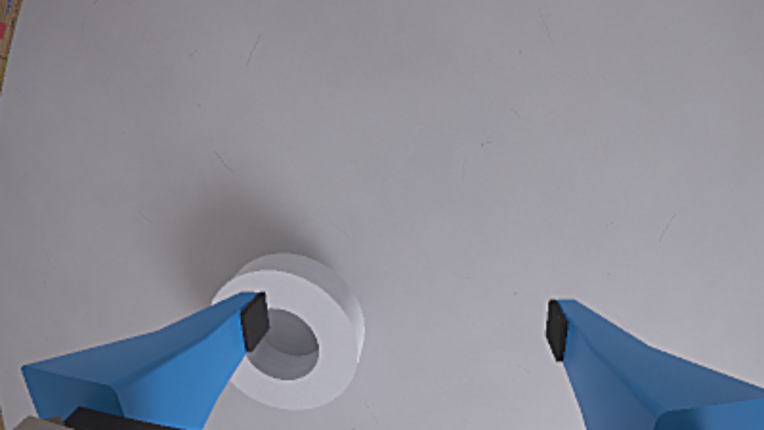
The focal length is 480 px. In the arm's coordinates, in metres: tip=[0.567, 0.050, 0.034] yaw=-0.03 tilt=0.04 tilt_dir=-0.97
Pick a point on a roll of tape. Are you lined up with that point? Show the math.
Roll of tape: at (327, 318)
Spot straight below the gripper: (412, 254)
Error right in the image ≈ -0.029 m
Error up in the image ≈ -0.018 m
Image right, in the arm's axes = (cos(yaw), sin(yaw)) = (cos(-0.03), sin(-0.03)) = (1.000, -0.030)
Image up, in the arm's axes = (-sin(yaw), cos(yaw)) = (0.030, 1.000)
Move = error right × image right + error up × image up = -0.029 × (1.000, -0.030) + (-0.018) × (0.030, 1.000) = (-0.030, -0.017) m
New position = tip + move = (0.567, 0.050) + (-0.030, -0.017) = (0.537, 0.033) m
Length of the move = √((-0.030)² + (-0.017)²) = 0.034 m
Lined up (within 0.02 m)? 0.034 ≥ 0.02, so no
